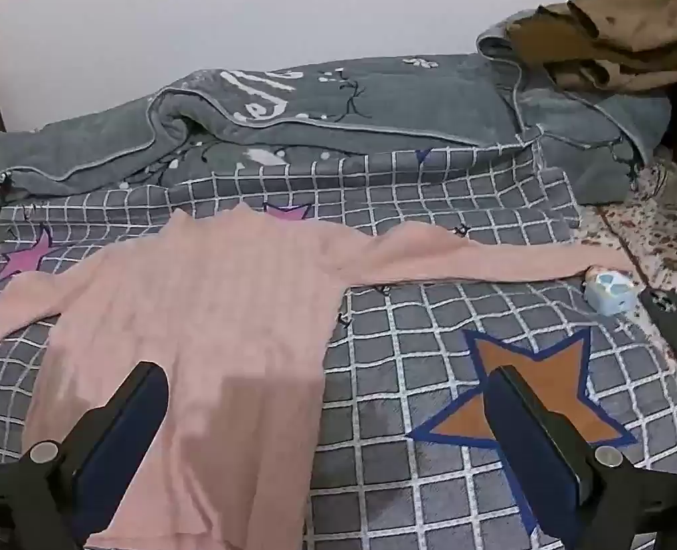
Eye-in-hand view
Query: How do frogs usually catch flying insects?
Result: Frogs usually catch insects by flicking out their sticky tongues.
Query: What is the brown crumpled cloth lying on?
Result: The brown cloth is lying on the folded grey blanket.
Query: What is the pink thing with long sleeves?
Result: A sweater or long-sleeved top
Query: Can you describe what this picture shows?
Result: A pink long-sleeved top is spread out on a grey checked cover with stars, with a folded grey blanket behind it and two dark gripper fingers in front.
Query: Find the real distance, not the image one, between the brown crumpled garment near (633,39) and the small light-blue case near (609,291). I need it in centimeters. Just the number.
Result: 44.2
